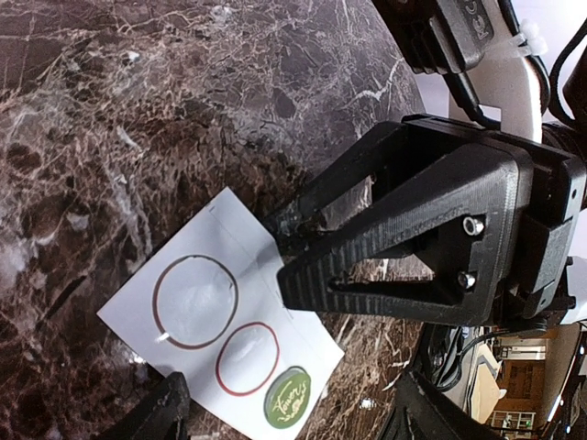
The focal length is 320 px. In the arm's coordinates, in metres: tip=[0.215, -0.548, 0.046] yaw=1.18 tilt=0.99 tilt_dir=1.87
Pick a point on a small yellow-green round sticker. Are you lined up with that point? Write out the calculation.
Small yellow-green round sticker: pixel (288, 394)
Going straight down, the gripper lands at: (232, 368)
Gap right in the picture ≈ 0.033 m
Gap up in the picture ≈ -0.022 m
Picture right, in the arm's axes = (cos(yaw), sin(yaw)) = (cos(1.18), sin(1.18)) = (0.381, 0.925)
Picture up, in the arm's axes = (-sin(yaw), cos(yaw)) = (-0.925, 0.381)
Move = gap right × picture right + gap up × picture up = 0.033 × (0.381, 0.925) + (-0.022) × (-0.925, 0.381) = (0.033, 0.022) m
Target = tip + move = (0.215, -0.548) + (0.033, 0.022) = (0.248, -0.526) m
Length of the move = √(0.033² + 0.022²) = 0.040 m
Lined up (within 0.02 m)? 0.040 ≥ 0.02, so no
